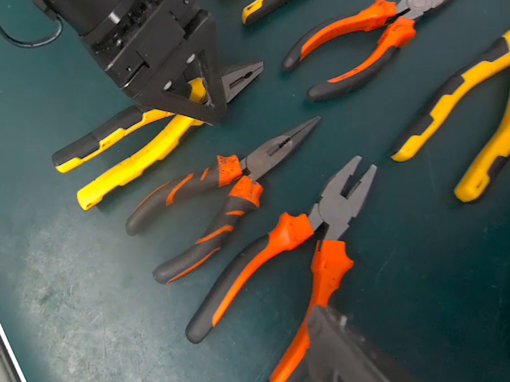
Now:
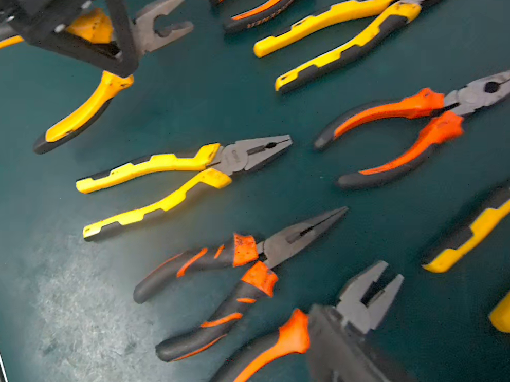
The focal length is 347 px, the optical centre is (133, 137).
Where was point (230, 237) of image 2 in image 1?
[214, 160]
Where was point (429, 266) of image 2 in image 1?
[398, 154]
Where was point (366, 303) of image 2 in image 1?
[345, 195]
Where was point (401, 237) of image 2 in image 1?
[371, 134]
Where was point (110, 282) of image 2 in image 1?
[101, 223]
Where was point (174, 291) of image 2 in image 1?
[165, 220]
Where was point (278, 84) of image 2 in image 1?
[245, 15]
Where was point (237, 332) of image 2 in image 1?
[230, 245]
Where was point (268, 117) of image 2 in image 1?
[237, 47]
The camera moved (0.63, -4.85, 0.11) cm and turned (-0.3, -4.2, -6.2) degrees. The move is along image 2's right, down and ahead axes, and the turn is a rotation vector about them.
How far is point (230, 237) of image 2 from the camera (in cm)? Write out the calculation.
Match in image 1: (214, 160)
Lens distortion: small, but non-square pixels can throw off triangulation
Estimated depth ~ 26.7 cm
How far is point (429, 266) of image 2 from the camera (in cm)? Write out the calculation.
Match in image 1: (398, 154)
Lens distortion: small, but non-square pixels can throw off triangulation
Estimated depth ~ 22.8 cm
